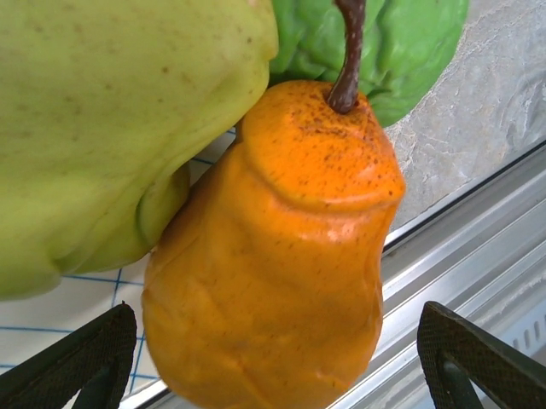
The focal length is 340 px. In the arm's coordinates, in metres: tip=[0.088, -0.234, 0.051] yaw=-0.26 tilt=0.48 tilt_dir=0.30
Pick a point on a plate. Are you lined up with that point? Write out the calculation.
Plate: pixel (51, 315)
Where the gripper would land: (276, 321)
Gap right in the image ~ -0.064 m
Gap up in the image ~ -0.006 m
Image right, in the arm's axes = (cos(yaw), sin(yaw)) = (cos(-0.26), sin(-0.26)) = (0.966, -0.257)
Image up, in the arm's axes = (-sin(yaw), cos(yaw)) = (0.257, 0.966)
Move = gap right * image right + gap up * image up = -0.064 * (0.966, -0.257) + (-0.006) * (0.257, 0.966) = (-0.063, 0.011) m
New position = tip + move = (0.088, -0.234) + (-0.063, 0.011) = (0.025, -0.223) m
Distance to move = sqrt((-0.063)**2 + 0.011**2) = 0.064 m
Lined up (within 0.02 m)? 0.064 >= 0.02, so no
